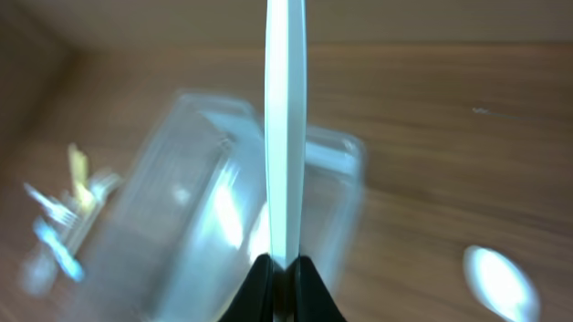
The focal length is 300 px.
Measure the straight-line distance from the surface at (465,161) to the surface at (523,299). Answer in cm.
14.3 centimetres
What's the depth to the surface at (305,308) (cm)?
6.2 centimetres
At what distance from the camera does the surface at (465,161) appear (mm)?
338 millimetres
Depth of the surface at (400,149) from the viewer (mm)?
371 millimetres
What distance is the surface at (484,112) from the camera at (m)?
0.353 metres
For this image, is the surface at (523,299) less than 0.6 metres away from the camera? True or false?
true
